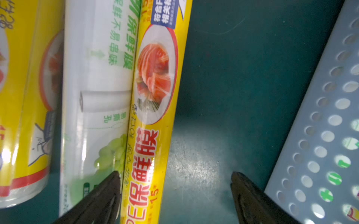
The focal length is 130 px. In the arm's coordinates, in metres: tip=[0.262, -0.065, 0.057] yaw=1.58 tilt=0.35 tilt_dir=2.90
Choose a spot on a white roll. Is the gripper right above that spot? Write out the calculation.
White roll: pixel (96, 77)
Where the gripper would land: (174, 150)
Offset right in the image: about -0.053 m
Offset up in the image: about 0.070 m
Image right, in the arm's axes = (cos(yaw), sin(yaw)) = (cos(1.58), sin(1.58)) = (-0.009, 1.000)
Image up, in the arm's axes = (-sin(yaw), cos(yaw)) = (-1.000, -0.009)
Move = offset right * image right + offset up * image up = -0.053 * (-0.009, 1.000) + 0.070 * (-1.000, -0.009) = (-0.070, -0.054) m
Target = tip + move = (0.262, -0.065) + (-0.070, -0.054) = (0.192, -0.119) m
Distance to move = sqrt((-0.070)^2 + (-0.054)^2) = 0.088 m
Lined up (within 0.02 m)? 0.088 >= 0.02, so no
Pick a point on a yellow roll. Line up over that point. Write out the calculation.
Yellow roll: pixel (155, 116)
Where the gripper would land: (174, 150)
Offset right in the image: about -0.017 m
Offset up in the image: about 0.044 m
Image right, in the arm's axes = (cos(yaw), sin(yaw)) = (cos(1.58), sin(1.58)) = (-0.009, 1.000)
Image up, in the arm's axes = (-sin(yaw), cos(yaw)) = (-1.000, -0.009)
Move = offset right * image right + offset up * image up = -0.017 * (-0.009, 1.000) + 0.044 * (-1.000, -0.009) = (-0.044, -0.017) m
Target = tip + move = (0.262, -0.065) + (-0.044, -0.017) = (0.218, -0.082) m
Distance to move = sqrt((-0.044)^2 + (-0.017)^2) = 0.047 m
Lined up already (within 0.02 m)? 0.047 >= 0.02, so no
